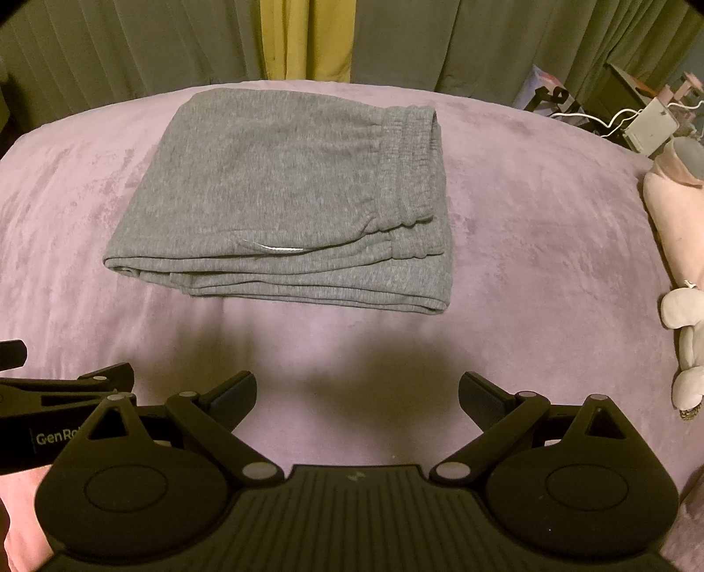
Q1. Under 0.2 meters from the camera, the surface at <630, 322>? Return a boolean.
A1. false

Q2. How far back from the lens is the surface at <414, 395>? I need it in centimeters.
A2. Around 27.4 centimeters.

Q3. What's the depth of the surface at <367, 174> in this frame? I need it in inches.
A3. Estimated at 11.5 inches.

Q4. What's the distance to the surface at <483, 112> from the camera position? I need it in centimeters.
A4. Somewhere near 44.1 centimeters.

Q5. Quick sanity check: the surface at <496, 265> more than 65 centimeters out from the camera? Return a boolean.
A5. false

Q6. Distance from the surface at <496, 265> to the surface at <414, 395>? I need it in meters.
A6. Roughly 0.163 meters in a straight line.

